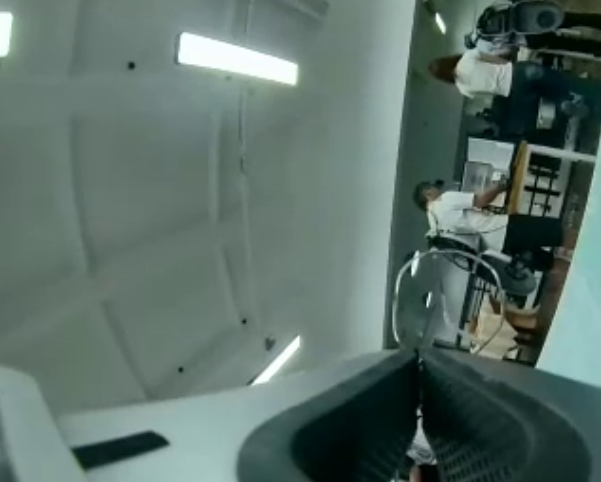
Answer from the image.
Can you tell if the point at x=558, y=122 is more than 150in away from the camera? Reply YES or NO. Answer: NO
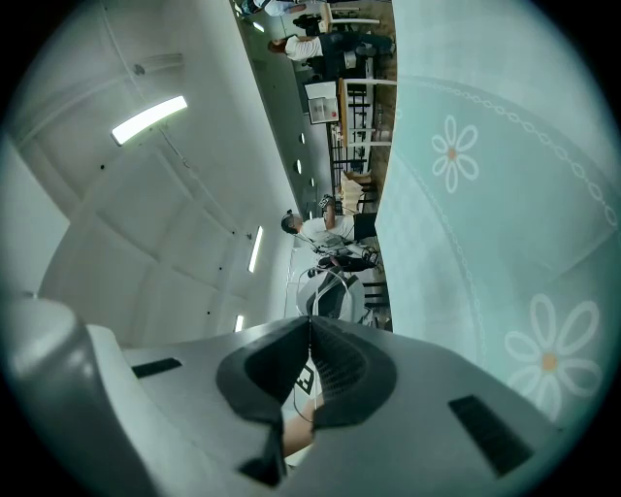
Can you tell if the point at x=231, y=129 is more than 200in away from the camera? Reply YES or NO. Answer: NO
